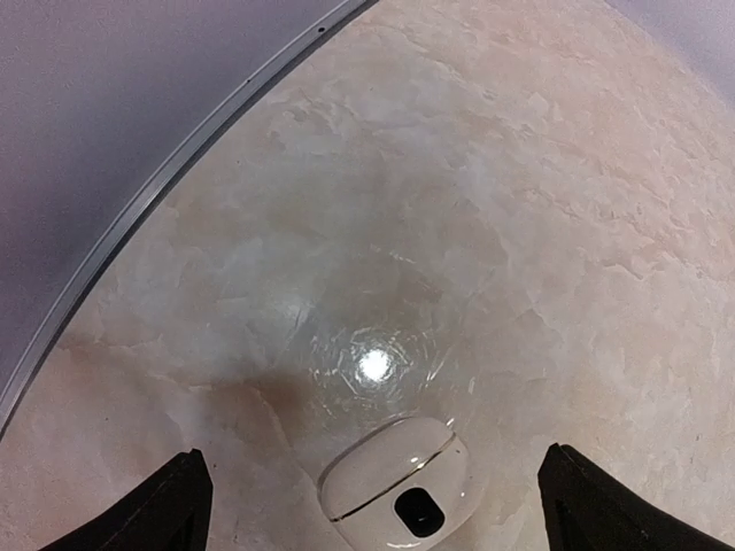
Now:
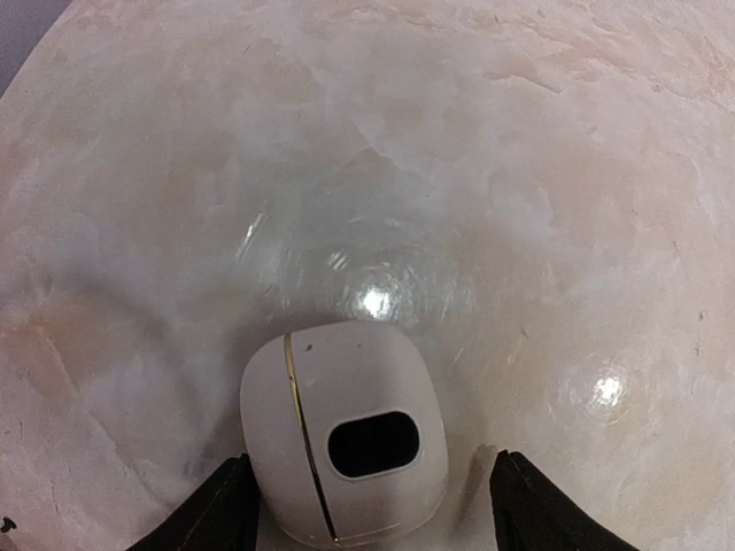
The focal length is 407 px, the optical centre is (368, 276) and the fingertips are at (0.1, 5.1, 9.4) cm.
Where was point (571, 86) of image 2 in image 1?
[649, 274]
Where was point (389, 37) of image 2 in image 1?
[548, 221]
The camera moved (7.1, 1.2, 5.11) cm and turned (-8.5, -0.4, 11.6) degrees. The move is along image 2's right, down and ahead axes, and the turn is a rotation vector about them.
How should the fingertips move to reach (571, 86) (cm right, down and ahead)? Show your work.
Same point in image 1: (649, 274)
Lens distortion: too large to triangulate
Estimated depth ≈ 12.5 cm
Right of the camera ≈ 7.4 cm
Down from the camera ≈ -7.0 cm
Offset = (right, down, depth) - fingertips = (7.4, -7.0, 12.5) - (0.1, 5.1, 9.4) = (7.3, -12.1, 3.1) cm
Is that point where the fingertips would close? no
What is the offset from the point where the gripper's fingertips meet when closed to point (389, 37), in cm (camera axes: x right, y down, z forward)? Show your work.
Same point in image 1: (548, 221)
Lens distortion: too large to triangulate
Estimated depth ≈ 12.2 cm
Right of the camera ≈ 0.7 cm
Down from the camera ≈ -8.1 cm
Offset = (right, down, depth) - fingertips = (0.7, -8.1, 12.2) - (0.1, 5.1, 9.4) = (0.6, -13.2, 2.8) cm
Is that point where the fingertips would close? no
